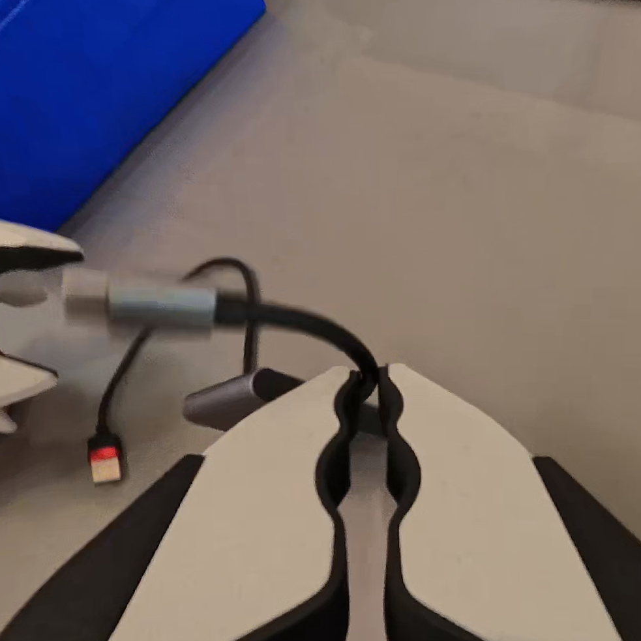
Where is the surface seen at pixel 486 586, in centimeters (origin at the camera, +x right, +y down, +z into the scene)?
(2.3, 3.7, 6.4)

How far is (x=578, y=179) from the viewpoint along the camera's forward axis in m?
0.228

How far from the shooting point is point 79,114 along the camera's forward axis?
0.414 metres

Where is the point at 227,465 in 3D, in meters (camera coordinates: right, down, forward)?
(-0.016, 0.027, 0.091)

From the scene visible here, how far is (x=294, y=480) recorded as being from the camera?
0.284ft

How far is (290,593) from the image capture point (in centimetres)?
6.6

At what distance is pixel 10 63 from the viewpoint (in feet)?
1.236

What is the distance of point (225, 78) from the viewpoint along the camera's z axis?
438 millimetres

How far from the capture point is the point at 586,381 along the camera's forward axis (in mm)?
176

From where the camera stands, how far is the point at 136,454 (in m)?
0.266

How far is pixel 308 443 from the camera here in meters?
0.096

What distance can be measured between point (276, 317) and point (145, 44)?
14.49 inches

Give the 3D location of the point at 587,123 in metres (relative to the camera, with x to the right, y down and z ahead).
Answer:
(0.120, -0.083, 0.242)
